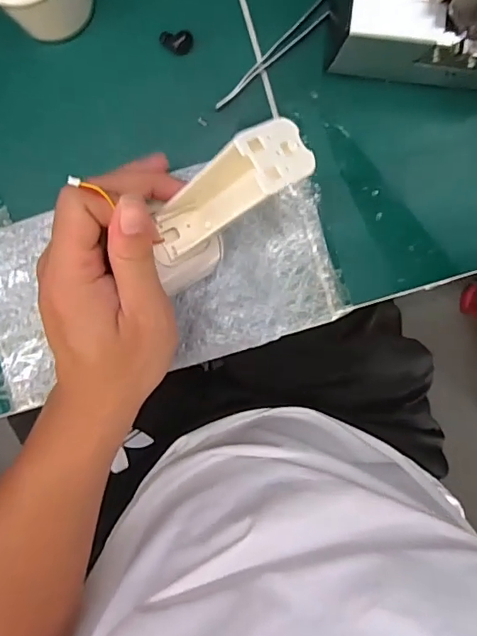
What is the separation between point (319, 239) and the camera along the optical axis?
1.103 ft

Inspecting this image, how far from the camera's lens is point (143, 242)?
24.6cm

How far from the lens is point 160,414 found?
50.0 cm

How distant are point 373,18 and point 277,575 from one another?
11.68 inches

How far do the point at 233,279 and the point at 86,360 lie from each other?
118mm

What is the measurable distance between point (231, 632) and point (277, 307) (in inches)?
6.78

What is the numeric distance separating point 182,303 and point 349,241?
0.118 m

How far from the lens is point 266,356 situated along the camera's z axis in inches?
20.30

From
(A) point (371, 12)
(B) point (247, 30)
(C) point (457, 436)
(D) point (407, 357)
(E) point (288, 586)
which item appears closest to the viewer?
(A) point (371, 12)

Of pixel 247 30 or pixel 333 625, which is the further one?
pixel 247 30

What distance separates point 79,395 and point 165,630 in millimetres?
121

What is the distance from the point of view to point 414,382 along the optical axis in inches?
19.01

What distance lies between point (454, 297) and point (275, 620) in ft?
3.183

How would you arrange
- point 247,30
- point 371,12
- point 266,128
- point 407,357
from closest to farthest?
point 266,128, point 371,12, point 247,30, point 407,357

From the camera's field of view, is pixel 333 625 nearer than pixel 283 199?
Yes

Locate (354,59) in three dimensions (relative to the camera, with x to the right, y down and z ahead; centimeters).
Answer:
(7.4, -16.3, 30.5)

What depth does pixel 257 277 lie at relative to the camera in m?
0.335

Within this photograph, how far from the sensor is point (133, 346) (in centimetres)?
25.5

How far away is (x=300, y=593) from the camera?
0.280 m

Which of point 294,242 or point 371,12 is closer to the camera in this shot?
point 371,12

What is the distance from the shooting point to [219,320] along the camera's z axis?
0.341 metres

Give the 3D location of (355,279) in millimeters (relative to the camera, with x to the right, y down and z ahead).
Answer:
(78, -26, 339)

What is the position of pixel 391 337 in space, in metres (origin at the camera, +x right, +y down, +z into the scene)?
(0.146, 0.017, 0.494)
